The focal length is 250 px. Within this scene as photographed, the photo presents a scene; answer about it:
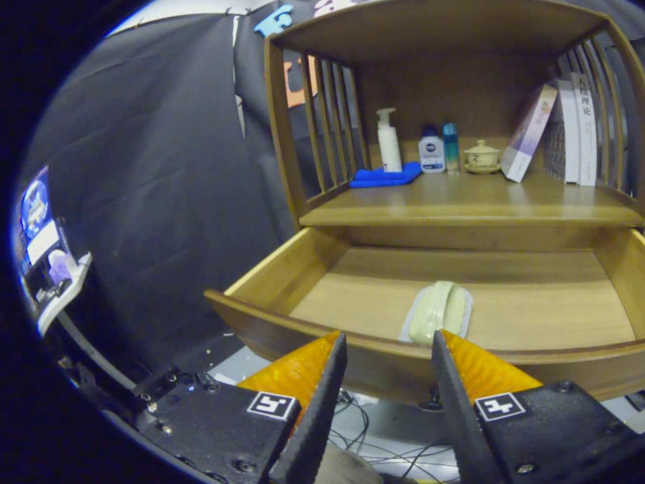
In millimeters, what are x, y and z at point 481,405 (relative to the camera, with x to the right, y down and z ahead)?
(46, 65, 54)

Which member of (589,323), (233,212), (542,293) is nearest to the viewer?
(589,323)

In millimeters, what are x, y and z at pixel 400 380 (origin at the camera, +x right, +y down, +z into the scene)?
(53, 130, 169)

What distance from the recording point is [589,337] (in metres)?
0.143

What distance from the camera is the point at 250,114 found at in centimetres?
107.5

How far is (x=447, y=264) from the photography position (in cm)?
38.3

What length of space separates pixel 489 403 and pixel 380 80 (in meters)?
0.726

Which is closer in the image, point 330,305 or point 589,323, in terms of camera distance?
point 589,323

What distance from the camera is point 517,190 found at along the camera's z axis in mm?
326

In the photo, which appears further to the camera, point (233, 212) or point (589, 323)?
point (233, 212)

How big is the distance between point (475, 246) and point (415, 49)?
51.9 centimetres

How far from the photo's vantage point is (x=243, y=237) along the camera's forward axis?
1202mm

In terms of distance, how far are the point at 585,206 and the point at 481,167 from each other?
27.9cm

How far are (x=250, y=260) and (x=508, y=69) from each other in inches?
51.86

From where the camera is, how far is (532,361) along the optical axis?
0.298 feet

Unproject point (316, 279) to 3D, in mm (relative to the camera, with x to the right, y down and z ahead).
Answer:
(-13, 73, 440)

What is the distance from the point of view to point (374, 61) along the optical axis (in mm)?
471

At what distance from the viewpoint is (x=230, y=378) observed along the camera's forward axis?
88.4 cm

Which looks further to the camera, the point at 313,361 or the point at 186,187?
the point at 186,187

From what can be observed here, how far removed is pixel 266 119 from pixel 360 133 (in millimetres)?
678

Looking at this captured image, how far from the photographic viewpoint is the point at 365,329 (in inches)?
12.26

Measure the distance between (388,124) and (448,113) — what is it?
157mm

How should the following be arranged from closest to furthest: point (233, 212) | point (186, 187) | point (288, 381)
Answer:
1. point (288, 381)
2. point (186, 187)
3. point (233, 212)
